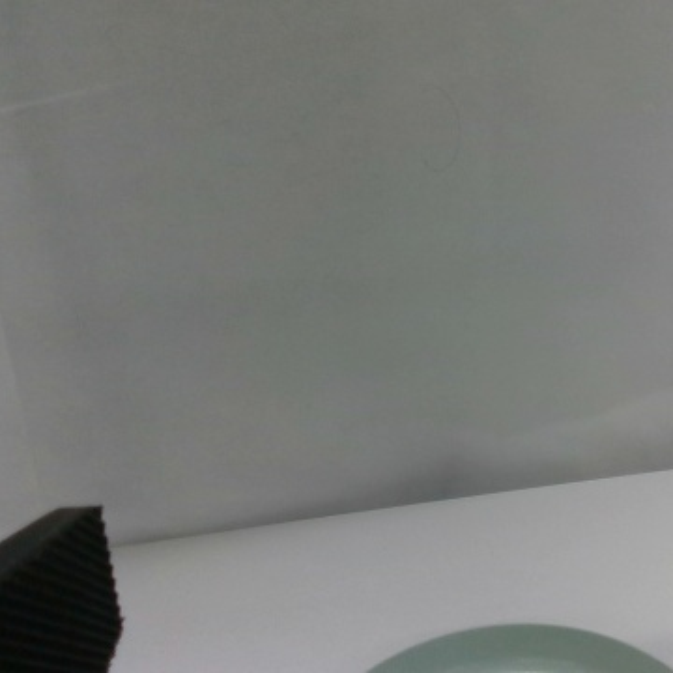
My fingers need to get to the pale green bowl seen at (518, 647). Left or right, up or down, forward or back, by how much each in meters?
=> right by 0.034, down by 0.221, forward by 0.242
